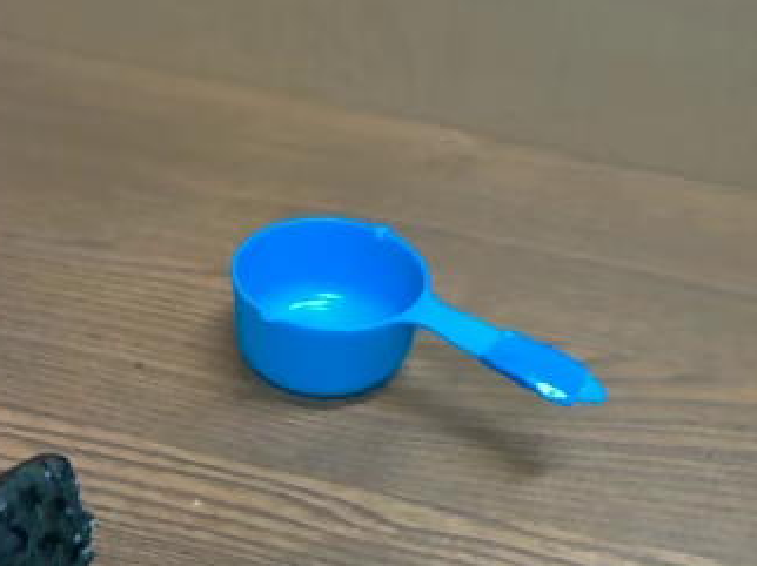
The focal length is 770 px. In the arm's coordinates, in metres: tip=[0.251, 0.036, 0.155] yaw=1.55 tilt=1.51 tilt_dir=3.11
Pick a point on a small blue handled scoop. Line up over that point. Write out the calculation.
Small blue handled scoop: at (337, 304)
Spot straight below the gripper: below the image
Error right in the image ≈ -0.034 m
Error up in the image ≈ 0.249 m
Image right, in the arm's axes = (cos(yaw), sin(yaw)) = (cos(1.55), sin(1.55)) = (0.021, 1.000)
Image up, in the arm's axes = (-sin(yaw), cos(yaw)) = (-1.000, 0.021)
Move = error right · image right + error up · image up = -0.034 · (0.021, 1.000) + 0.249 · (-1.000, 0.021) = (-0.250, -0.029) m
Goal = tip + move = (0.251, 0.036) + (-0.250, -0.029) = (0.001, 0.007) m
Length of the move = √((-0.250)² + (-0.029)²) = 0.252 m
Lined up already (within 0.02 m)? 0.252 ≥ 0.02, so no
